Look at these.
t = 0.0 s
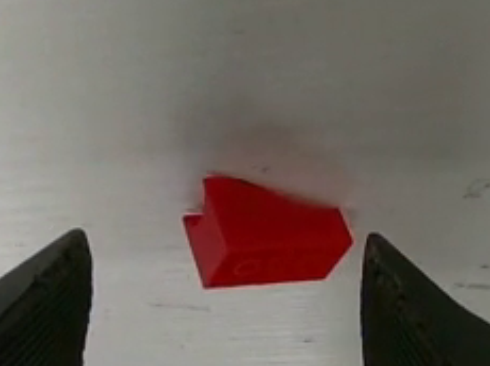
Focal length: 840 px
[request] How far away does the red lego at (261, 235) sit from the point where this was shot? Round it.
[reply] about 18 cm
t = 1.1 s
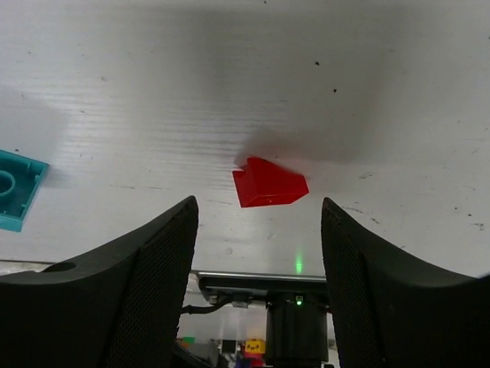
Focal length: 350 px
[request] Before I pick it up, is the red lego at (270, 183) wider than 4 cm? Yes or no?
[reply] no
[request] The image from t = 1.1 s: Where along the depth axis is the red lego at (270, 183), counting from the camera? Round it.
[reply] about 16 cm
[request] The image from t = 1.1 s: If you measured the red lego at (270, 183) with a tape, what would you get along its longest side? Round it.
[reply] about 3 cm
